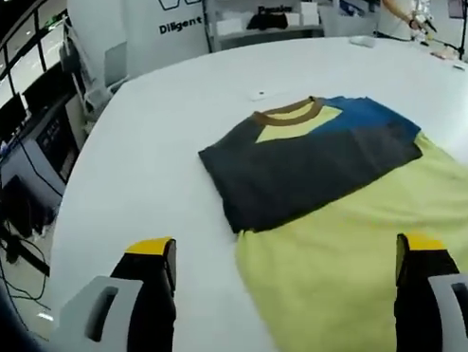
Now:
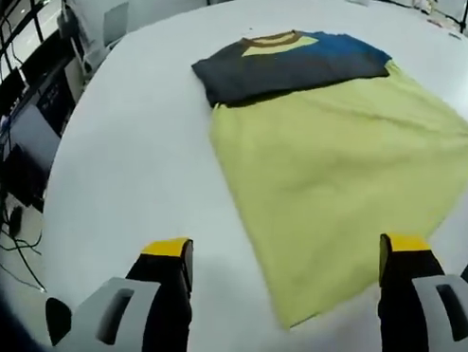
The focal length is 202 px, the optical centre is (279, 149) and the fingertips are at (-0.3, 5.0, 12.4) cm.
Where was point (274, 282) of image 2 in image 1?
out of view
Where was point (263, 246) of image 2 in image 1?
out of view
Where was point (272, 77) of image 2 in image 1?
[299, 181]
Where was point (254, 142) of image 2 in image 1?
[294, 285]
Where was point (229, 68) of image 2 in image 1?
[246, 166]
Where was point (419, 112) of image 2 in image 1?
[453, 199]
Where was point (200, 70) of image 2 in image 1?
[210, 167]
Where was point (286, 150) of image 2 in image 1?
[331, 290]
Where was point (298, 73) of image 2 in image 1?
[329, 173]
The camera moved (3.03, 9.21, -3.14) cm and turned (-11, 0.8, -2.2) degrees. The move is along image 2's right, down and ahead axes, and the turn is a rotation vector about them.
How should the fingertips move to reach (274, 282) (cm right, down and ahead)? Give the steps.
In image 1: out of view, so can't triangulate
Estimated depth: about 12.0 cm
Right of the camera: about -0.3 cm
Down from the camera: about 9.4 cm
Offset = (right, down, depth) - fingertips = (-0.3, 9.4, 12.0) - (-0.3, 5.0, 12.4) = (0.0, 4.4, -0.4) cm
Would the fingertips close on that exact spot? no
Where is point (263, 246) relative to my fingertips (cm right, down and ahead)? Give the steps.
In image 1: out of view, so can't triangulate
Estimated depth: about 13.7 cm
Right of the camera: about -1.1 cm
Down from the camera: about 7.2 cm
Offset = (right, down, depth) - fingertips = (-1.1, 7.2, 13.7) - (-0.3, 5.0, 12.4) = (-0.8, 2.2, 1.3) cm
Would the fingertips close on that exact spot? no
